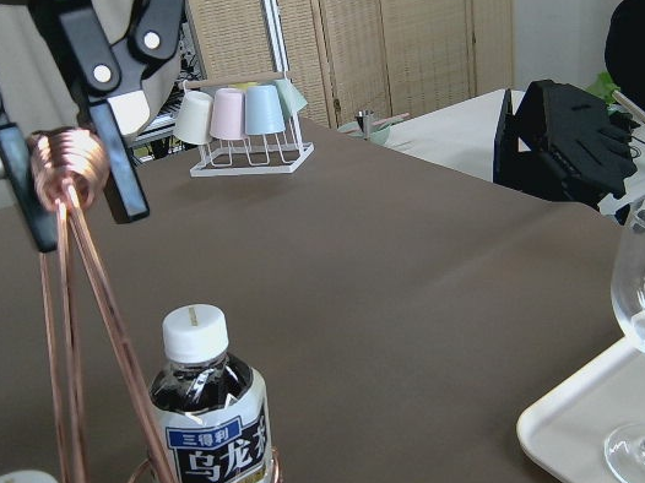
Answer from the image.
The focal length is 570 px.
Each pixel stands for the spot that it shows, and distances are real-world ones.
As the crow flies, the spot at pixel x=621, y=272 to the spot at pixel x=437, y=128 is 119 cm.
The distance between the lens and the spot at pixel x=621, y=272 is 34 cm.
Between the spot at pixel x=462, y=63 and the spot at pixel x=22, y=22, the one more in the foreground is the spot at pixel x=22, y=22.
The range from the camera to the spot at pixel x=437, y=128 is 148 cm.
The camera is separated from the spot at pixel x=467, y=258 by 70 cm.
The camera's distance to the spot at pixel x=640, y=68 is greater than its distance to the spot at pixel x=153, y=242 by 45 cm.
